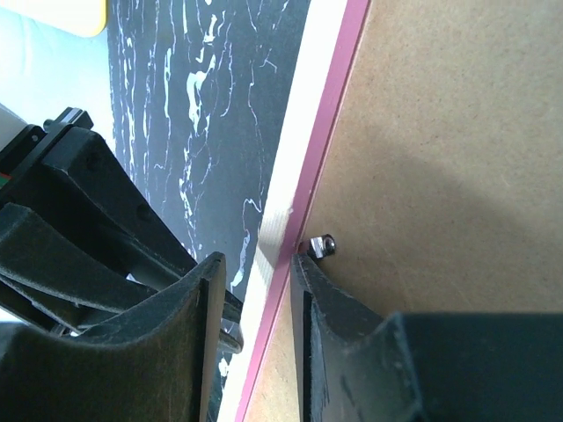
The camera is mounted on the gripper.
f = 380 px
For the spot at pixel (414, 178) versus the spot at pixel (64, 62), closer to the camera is the spot at pixel (414, 178).
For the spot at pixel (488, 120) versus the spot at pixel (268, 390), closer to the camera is the spot at pixel (488, 120).
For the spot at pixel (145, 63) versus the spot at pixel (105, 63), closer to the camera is the spot at pixel (145, 63).
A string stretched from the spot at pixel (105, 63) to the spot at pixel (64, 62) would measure 5.4 centimeters.
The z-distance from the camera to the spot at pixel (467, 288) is 9.5 centimeters.
